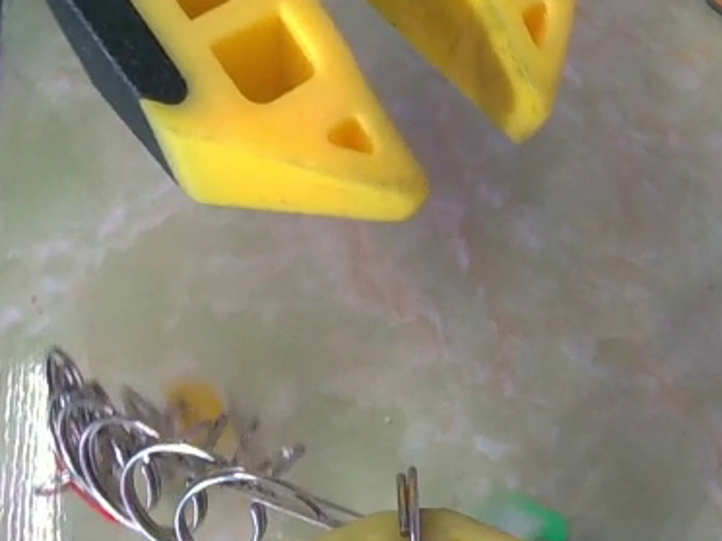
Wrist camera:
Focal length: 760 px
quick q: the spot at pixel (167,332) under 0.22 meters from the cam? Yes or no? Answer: No
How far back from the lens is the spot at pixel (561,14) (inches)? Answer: ~4.2 inches
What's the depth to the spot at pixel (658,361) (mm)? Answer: ~298 millimeters
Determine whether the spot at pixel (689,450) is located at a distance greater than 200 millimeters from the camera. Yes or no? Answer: Yes
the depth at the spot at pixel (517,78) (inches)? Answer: ~4.2 inches
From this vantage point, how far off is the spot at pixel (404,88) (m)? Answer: ~0.361 meters
